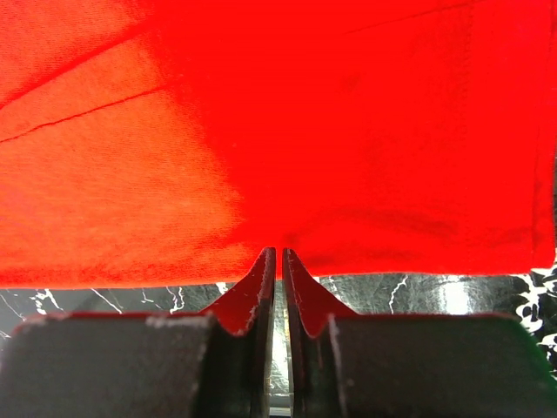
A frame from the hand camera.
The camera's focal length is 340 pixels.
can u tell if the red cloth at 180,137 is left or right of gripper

left

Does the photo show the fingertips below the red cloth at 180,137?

yes

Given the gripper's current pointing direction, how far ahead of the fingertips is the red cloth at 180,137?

0.041 m

